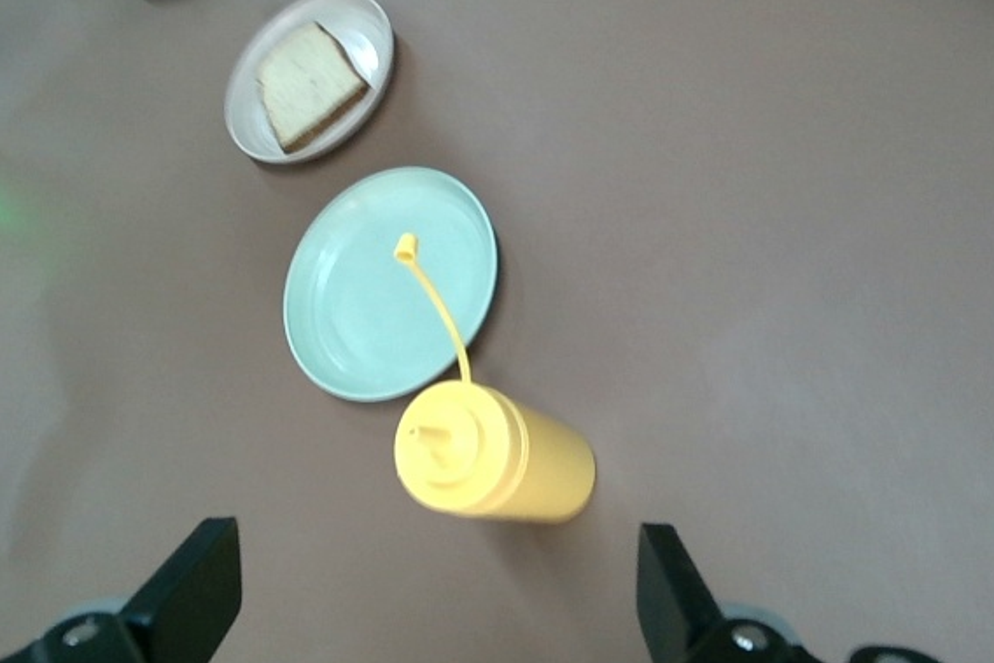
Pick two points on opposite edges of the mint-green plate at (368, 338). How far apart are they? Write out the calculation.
True size: about 19.7 cm
Opposite edges: (304, 370), (476, 198)
Size in the image = sqrt((476 - 304)^2 + (370 - 198)^2) = 243 px
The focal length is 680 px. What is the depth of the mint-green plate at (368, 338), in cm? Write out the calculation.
Distance = focal length * true size / size in the image = 680 * 19.7 / 243 = 55.1 cm
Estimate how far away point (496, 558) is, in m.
0.46
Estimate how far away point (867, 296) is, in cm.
42.0
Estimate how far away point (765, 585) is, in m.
0.39
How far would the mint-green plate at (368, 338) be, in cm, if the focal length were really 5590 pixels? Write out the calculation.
Distance = focal length * true size / size in the image = 5590 * 19.7 / 243 = 453.2 cm
